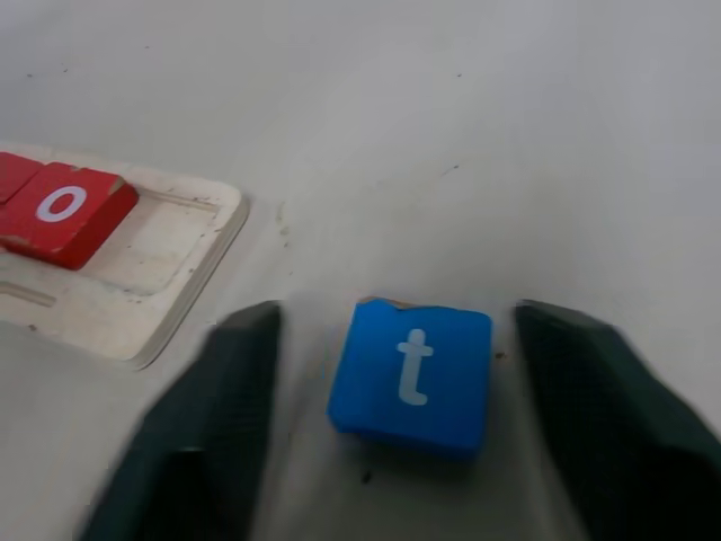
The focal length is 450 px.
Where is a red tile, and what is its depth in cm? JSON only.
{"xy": [69, 209], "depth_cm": 12.3}
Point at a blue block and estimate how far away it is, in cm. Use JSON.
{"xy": [411, 377], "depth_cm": 9.0}
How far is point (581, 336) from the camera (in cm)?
8.0
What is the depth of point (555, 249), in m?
0.115
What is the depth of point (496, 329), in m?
0.105
